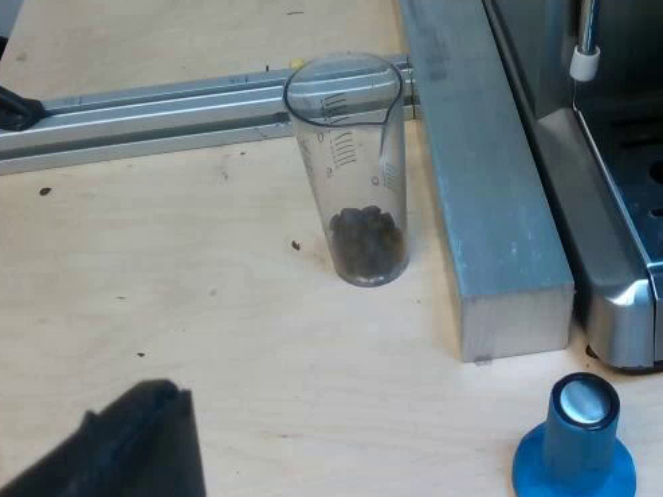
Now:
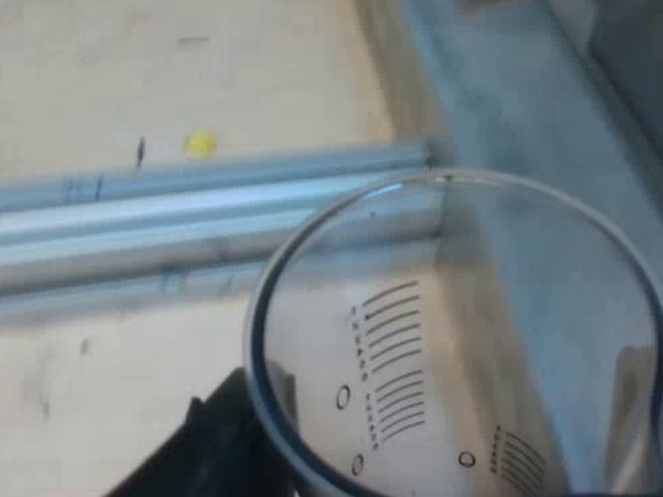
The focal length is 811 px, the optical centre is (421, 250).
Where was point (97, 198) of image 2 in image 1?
[247, 83]
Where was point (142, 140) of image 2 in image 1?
[269, 62]
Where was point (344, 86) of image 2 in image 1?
[377, 31]
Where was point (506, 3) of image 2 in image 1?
out of view
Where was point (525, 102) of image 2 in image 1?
[450, 31]
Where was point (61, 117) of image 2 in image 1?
[228, 51]
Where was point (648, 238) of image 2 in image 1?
[492, 90]
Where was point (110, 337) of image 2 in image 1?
[253, 150]
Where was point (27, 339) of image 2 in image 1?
[217, 150]
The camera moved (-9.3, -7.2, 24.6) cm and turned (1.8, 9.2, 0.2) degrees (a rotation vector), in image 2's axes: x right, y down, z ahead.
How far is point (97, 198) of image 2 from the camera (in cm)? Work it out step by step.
In image 1: (247, 83)
Lens distortion: small
With the camera's turn undone = (247, 83) rotated by (-1.8, -9.2, -0.2) degrees = (106, 103)
Parallax in y = 103 - 198 = -95 px
Pixels from centre = 103 - 250 = -147 px
Depth = (focal length * move down - pixels from centre * move ahead) / parallax = (811 * (-7.2) - (-147) * 24.6) / (-95) = (-5839.2 - (-3616.2)) / (-95) = -2223 / (-95) = 23.4 cm
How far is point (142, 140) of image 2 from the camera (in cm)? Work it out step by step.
In image 1: (269, 62)
Lens distortion: small
With the camera's turn undone = (269, 62) rotated by (-1.8, -9.2, -0.2) degrees = (130, 82)
Parallax in y = 82 - 140 = -58 px
Pixels from centre = 82 - 250 = -168 px
Depth = (focal length * move down - pixels from centre * move ahead) / parallax = (811 * (-7.2) - (-168) * 24.6) / (-58) = (-5839.2 - (-4132.8)) / (-58) = -1706.4 / (-58) = 29.4 cm
